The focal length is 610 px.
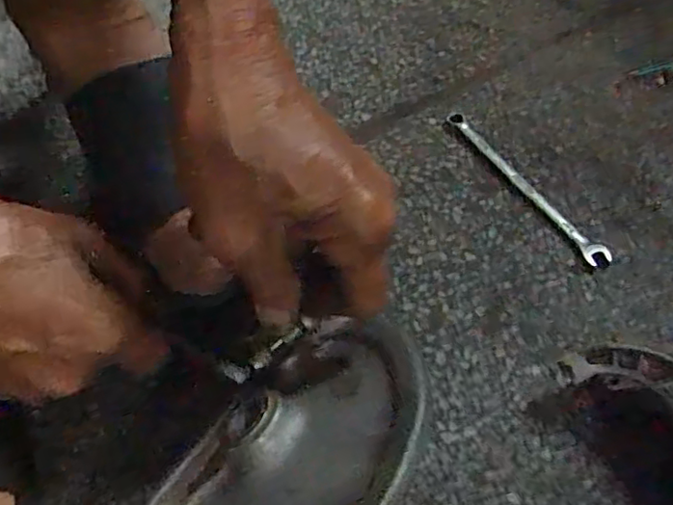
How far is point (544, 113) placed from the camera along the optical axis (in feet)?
1.388

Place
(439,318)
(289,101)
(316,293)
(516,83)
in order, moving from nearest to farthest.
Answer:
(289,101) < (316,293) < (439,318) < (516,83)

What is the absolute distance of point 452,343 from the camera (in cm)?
33.3

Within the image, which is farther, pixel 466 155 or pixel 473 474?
pixel 466 155

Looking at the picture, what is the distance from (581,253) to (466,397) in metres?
0.114

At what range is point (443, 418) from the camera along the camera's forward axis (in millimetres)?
310

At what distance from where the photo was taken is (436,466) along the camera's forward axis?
11.78 inches

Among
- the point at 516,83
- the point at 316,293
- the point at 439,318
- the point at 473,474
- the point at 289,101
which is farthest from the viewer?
the point at 516,83

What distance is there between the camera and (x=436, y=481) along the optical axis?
296 mm

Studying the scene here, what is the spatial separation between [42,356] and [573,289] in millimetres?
270

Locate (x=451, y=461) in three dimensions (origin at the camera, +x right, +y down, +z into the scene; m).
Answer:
(0.057, 0.101, 0.301)

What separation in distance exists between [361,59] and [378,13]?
0.170ft

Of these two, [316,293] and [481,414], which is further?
[481,414]

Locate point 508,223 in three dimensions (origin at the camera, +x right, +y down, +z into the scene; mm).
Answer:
(107, -18, 373)

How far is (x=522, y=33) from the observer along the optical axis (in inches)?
18.61

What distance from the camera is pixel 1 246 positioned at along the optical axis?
9.21 inches

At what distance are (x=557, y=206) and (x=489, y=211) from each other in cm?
4.5

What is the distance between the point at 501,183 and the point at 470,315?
3.79 inches

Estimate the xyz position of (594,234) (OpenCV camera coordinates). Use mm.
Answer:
(159, -11, 368)

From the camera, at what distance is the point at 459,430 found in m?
0.309

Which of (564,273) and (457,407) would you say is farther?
(564,273)

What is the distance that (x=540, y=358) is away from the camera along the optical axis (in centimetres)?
32.8

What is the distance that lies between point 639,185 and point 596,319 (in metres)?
0.117
